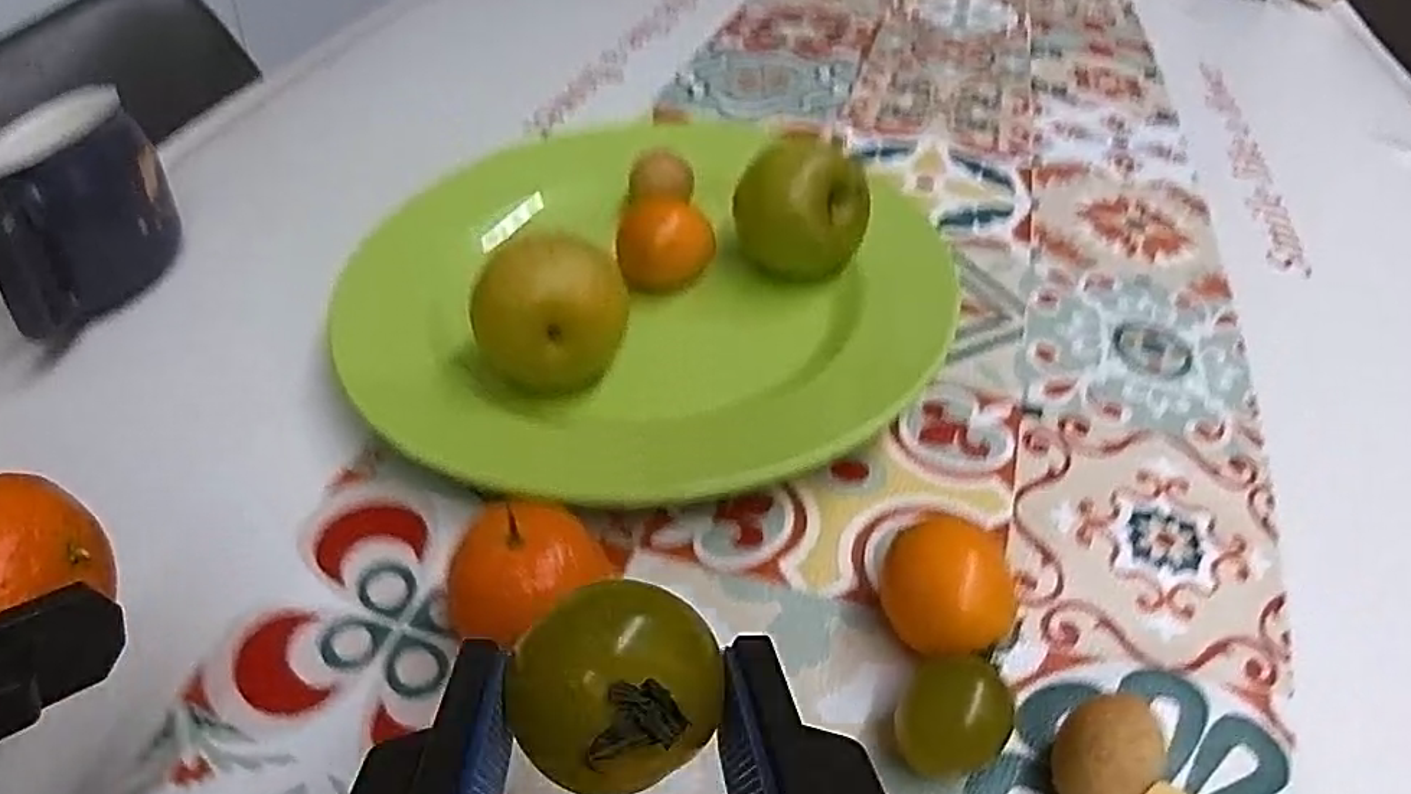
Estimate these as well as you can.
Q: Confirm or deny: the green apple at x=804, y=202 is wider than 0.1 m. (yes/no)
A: no
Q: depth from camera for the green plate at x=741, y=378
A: 0.286 m
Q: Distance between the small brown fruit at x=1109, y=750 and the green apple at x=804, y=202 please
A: 0.201 m
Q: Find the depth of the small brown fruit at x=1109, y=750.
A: 0.164 m
